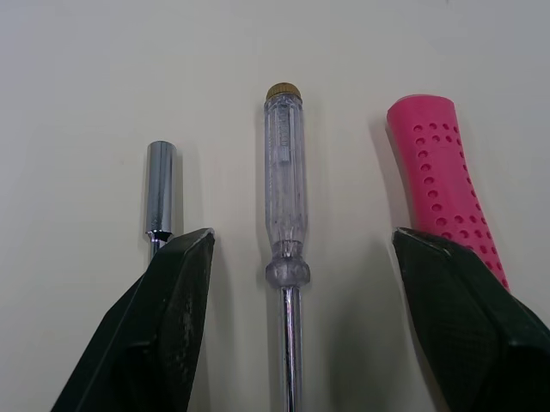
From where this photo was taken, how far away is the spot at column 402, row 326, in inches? The camera is 4 in from the spot at column 402, row 326.
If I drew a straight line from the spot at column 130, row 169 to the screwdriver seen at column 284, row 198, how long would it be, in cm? About 5 cm.
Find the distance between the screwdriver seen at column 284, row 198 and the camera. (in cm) It's 10 cm away.
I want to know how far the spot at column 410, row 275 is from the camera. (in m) About 0.09 m from the camera.
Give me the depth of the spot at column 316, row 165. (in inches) Maybe 5 in.
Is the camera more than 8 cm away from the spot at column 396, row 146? Yes
